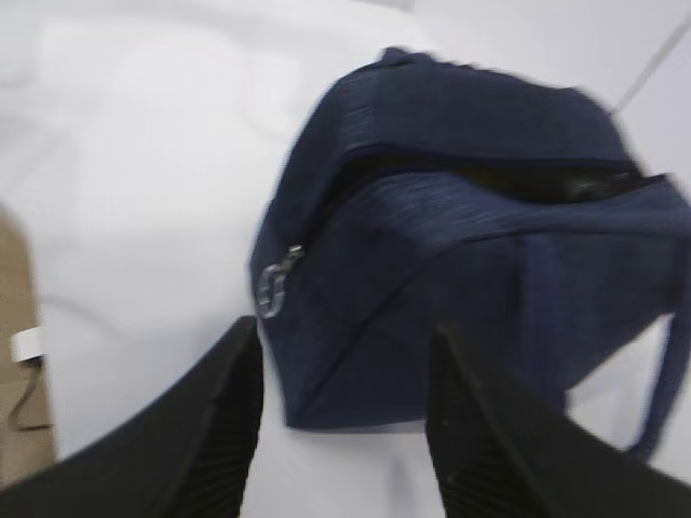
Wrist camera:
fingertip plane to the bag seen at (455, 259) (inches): 3.6
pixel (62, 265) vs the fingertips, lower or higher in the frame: higher
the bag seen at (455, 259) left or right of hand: right
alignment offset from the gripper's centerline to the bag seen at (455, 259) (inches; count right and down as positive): [1.9, 0.9]
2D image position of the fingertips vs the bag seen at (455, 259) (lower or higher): lower
